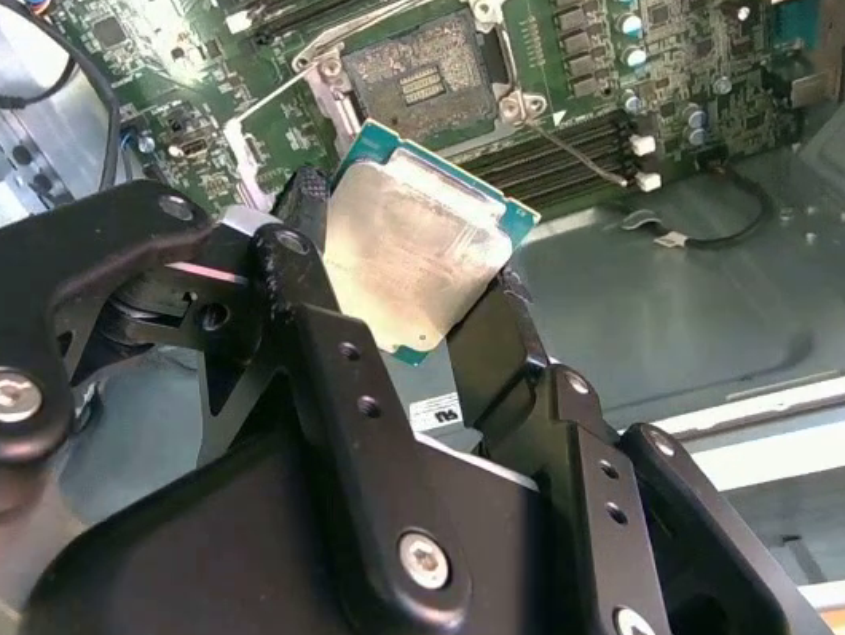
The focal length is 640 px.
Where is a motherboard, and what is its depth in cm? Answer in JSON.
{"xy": [526, 43], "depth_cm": 27.7}
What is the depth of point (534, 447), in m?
0.104
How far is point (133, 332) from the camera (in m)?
0.099
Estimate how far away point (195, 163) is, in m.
0.314
